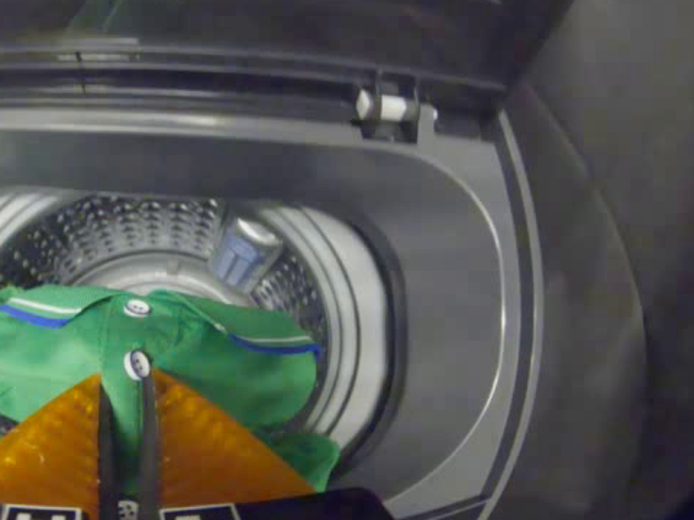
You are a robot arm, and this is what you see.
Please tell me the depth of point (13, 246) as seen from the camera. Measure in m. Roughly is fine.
Approximately 0.20 m.

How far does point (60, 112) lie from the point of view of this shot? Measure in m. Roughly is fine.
Close to 0.16 m.

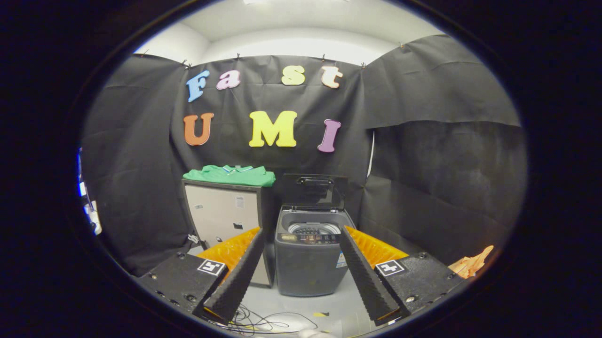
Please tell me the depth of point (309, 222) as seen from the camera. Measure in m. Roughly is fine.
Approximately 0.87 m.

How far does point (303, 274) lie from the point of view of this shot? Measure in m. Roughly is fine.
Close to 0.70 m.

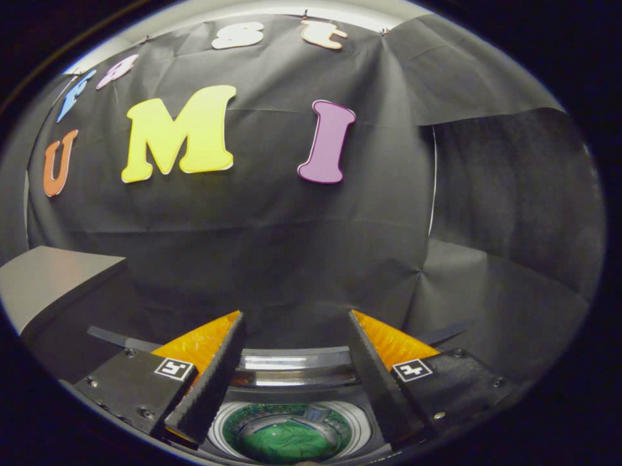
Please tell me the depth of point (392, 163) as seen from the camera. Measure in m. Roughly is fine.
Approximately 0.59 m.

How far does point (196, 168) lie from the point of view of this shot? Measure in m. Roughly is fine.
Close to 0.48 m.

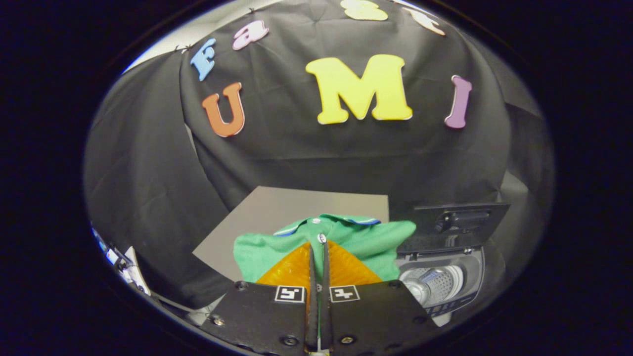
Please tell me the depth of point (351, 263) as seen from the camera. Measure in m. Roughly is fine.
Approximately 0.10 m.

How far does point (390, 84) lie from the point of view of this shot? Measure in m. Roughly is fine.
Close to 0.43 m.

